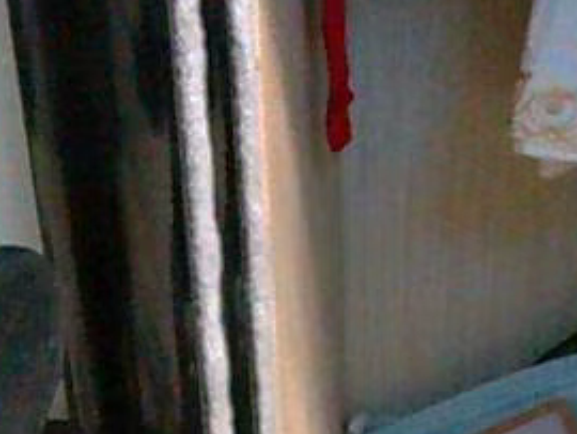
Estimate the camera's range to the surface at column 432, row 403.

approximately 84.8 cm

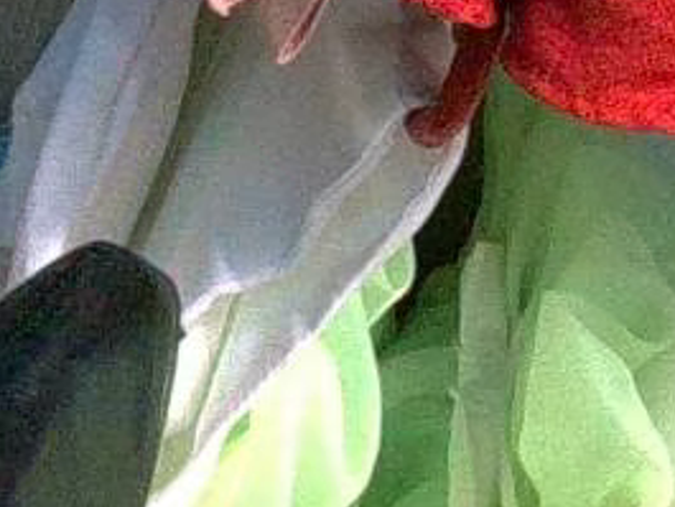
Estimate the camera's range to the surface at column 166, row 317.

approximately 9.9 cm

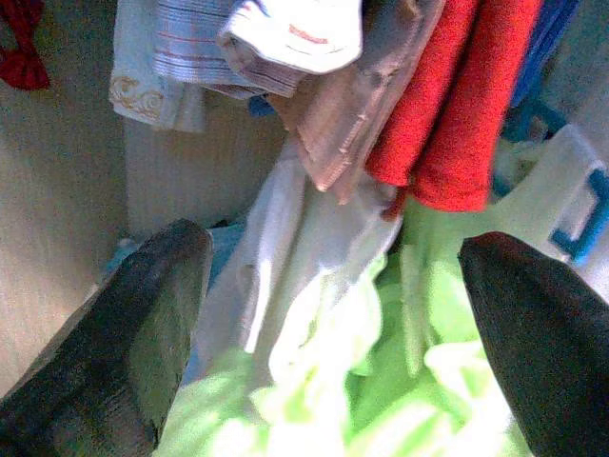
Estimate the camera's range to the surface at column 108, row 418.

approximately 5.8 cm

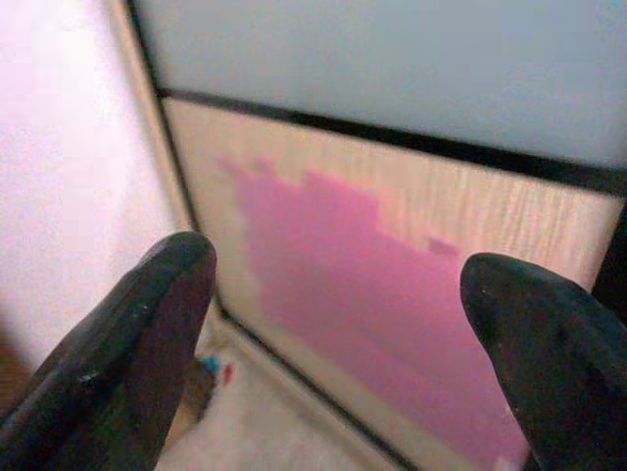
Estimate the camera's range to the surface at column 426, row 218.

approximately 44.5 cm

